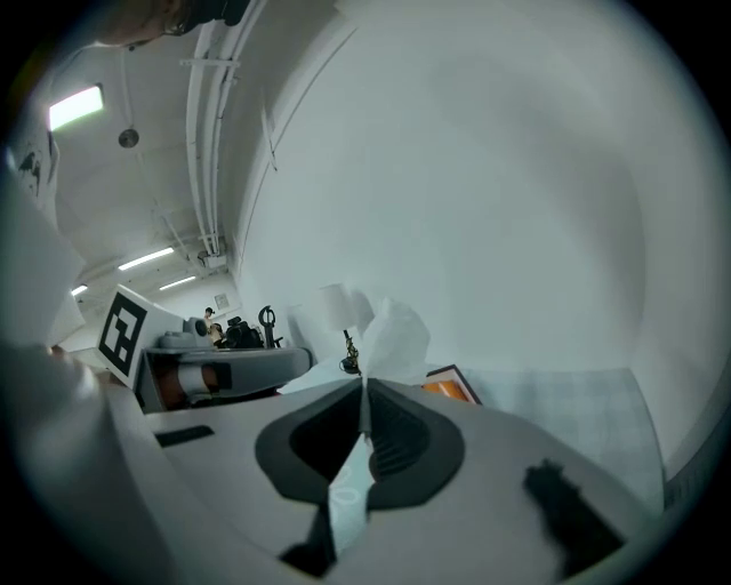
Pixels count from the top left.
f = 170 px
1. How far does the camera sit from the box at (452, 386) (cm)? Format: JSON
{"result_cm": 36.1}
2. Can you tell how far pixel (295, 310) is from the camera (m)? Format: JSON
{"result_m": 1.368}
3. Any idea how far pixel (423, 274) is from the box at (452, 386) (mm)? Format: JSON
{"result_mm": 322}
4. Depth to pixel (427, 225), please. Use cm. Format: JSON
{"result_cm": 45.4}
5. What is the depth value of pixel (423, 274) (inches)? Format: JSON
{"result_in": 20.2}
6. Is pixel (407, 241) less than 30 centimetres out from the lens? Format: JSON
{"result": false}
